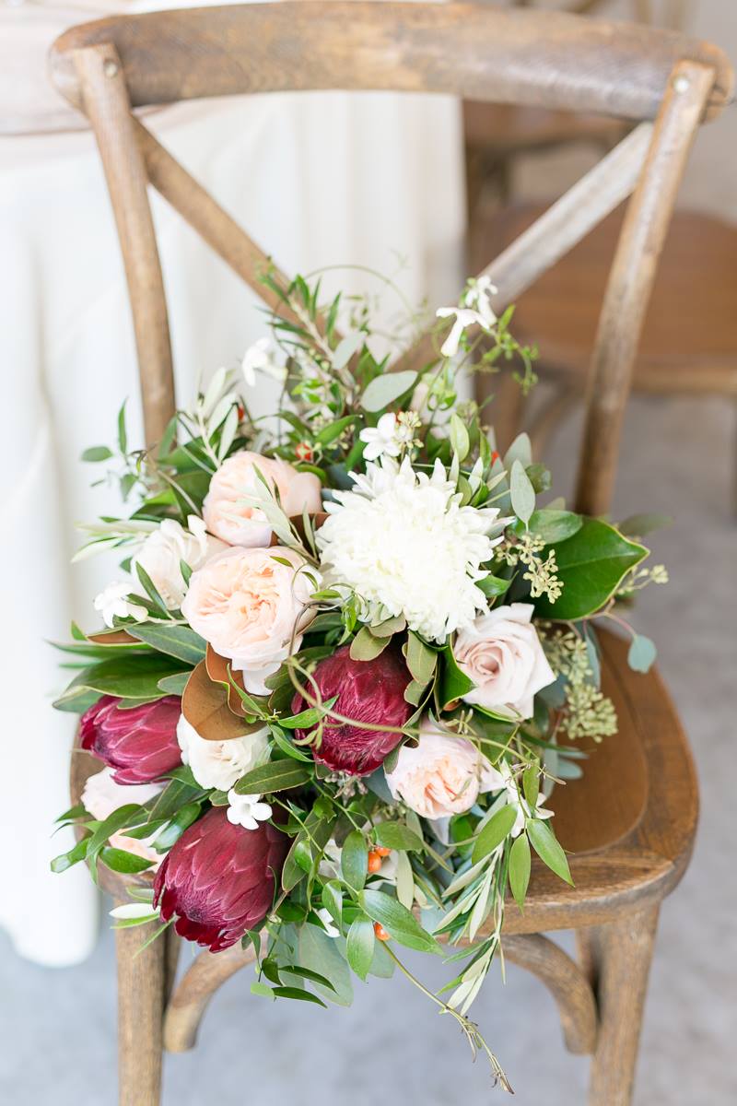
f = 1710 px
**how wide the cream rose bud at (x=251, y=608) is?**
Roughly 91 millimeters.

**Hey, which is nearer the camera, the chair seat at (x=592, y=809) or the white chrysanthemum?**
The white chrysanthemum.

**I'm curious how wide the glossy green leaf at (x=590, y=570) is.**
Roughly 55 millimeters.

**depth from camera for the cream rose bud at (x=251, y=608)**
Roughly 1084 millimeters.

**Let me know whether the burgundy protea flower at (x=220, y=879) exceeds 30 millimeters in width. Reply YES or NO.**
YES.

